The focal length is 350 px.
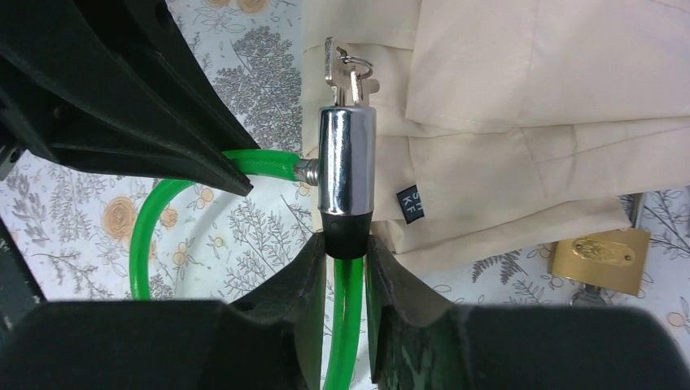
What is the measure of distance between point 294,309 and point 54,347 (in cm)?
4.3

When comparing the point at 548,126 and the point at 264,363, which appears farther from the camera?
the point at 548,126

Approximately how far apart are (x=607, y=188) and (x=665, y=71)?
2.76 inches

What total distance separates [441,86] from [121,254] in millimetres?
313

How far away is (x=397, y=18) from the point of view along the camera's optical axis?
0.206 meters

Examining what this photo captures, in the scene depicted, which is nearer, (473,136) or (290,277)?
(290,277)

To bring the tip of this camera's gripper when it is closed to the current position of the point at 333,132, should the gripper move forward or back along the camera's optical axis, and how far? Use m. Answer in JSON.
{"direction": "back", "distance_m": 0.024}

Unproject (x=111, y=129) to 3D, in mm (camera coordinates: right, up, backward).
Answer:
(-93, 27, -136)

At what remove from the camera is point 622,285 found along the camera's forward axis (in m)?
0.204

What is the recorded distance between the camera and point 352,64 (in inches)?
5.58

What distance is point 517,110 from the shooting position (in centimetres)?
19.9

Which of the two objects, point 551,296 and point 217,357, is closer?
point 217,357

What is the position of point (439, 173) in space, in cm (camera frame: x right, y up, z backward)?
(5.6, 1.6, -21.5)

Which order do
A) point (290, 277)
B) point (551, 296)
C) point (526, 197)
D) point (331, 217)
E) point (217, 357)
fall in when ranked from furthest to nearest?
point (551, 296)
point (526, 197)
point (331, 217)
point (290, 277)
point (217, 357)

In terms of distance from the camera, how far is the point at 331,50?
0.135m

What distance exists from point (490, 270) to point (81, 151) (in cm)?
23.7

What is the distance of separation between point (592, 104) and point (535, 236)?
80mm

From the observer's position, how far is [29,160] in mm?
372

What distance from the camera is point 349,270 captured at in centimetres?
13.9

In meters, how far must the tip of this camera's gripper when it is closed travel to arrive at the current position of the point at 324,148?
0.043

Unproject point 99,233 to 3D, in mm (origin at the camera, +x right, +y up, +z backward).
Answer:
(-238, -33, -334)

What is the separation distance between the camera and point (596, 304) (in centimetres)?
21.6

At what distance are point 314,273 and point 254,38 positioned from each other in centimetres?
28.0

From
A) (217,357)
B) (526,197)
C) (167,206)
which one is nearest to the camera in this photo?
(217,357)

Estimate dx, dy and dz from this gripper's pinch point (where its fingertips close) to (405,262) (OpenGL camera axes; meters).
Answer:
(0.039, -0.024, -0.083)

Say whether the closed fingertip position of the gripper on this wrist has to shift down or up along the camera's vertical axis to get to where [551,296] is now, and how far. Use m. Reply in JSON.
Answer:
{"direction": "down", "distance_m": 0.045}

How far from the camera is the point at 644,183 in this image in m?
0.184
